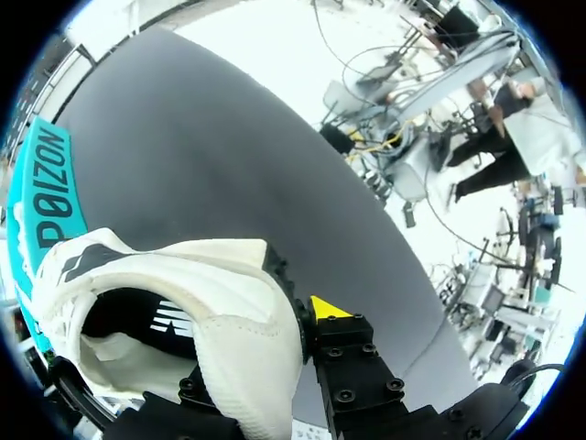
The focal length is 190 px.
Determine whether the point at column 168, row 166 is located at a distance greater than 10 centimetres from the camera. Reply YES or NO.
YES

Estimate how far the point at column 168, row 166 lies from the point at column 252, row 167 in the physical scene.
12.5 centimetres

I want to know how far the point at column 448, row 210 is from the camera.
120.1 centimetres

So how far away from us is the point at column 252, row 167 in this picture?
24.3 centimetres

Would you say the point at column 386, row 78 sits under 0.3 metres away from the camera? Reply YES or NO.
NO

